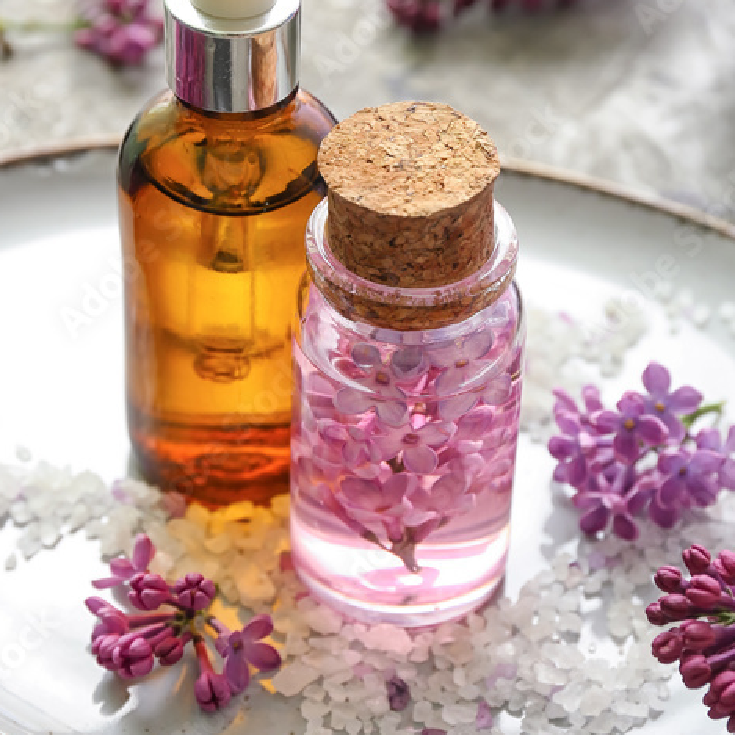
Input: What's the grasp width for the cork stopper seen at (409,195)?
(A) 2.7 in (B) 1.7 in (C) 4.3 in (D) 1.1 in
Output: D
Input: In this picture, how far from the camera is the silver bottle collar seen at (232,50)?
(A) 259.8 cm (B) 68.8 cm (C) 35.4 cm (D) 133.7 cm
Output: C
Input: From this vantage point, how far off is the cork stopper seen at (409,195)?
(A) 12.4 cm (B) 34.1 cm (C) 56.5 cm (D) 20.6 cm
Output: B
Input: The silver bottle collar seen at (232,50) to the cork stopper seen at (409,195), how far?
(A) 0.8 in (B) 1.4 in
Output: B
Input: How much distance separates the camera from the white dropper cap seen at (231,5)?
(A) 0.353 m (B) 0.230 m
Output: A
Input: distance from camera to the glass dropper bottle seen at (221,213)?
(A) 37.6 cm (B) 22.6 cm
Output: A
